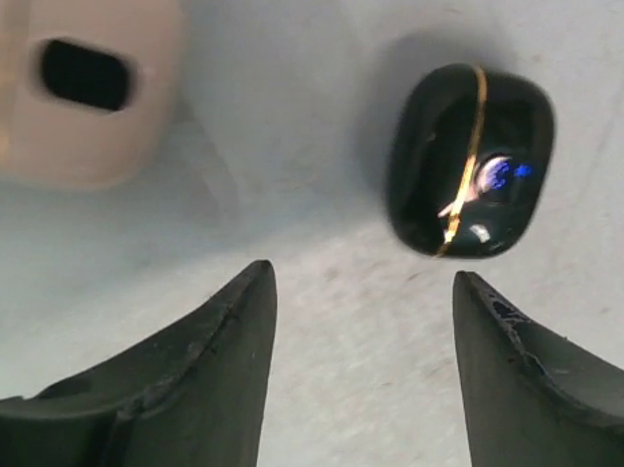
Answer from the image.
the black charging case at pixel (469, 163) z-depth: 14.4 centimetres
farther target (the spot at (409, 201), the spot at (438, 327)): the spot at (438, 327)
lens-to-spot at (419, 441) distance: 20.7 centimetres
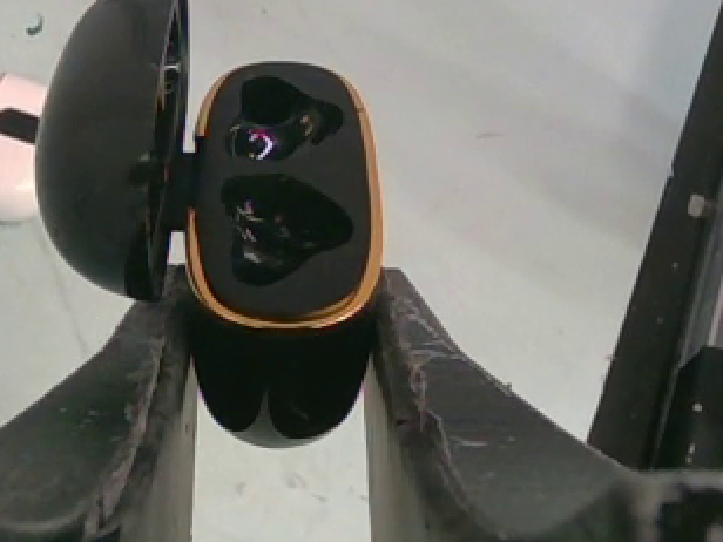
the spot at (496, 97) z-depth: 44.5 centimetres
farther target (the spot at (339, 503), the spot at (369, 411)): the spot at (339, 503)
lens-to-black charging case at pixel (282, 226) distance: 12.0 centimetres
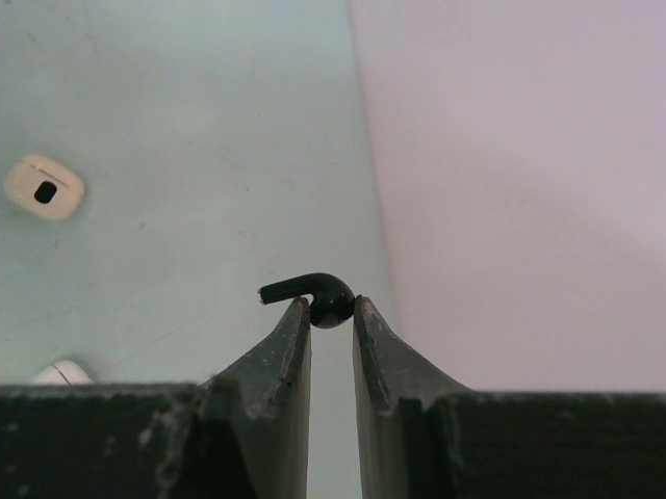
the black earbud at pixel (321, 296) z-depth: 14.2 centimetres
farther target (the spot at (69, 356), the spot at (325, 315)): the spot at (69, 356)
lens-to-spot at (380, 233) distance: 71.5 centimetres
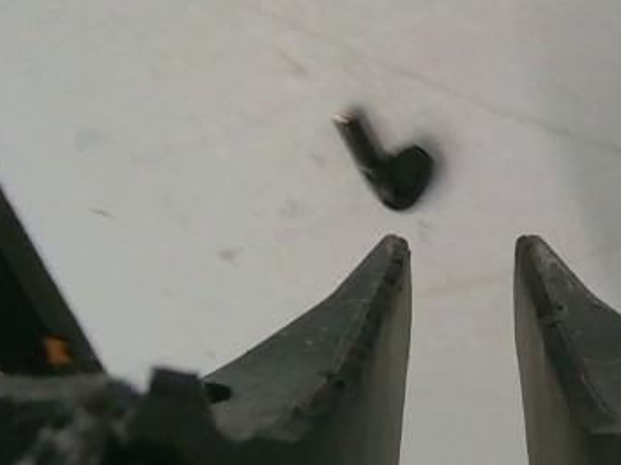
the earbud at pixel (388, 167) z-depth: 20.6 centimetres
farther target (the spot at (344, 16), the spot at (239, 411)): the spot at (344, 16)
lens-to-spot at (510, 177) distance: 20.2 centimetres
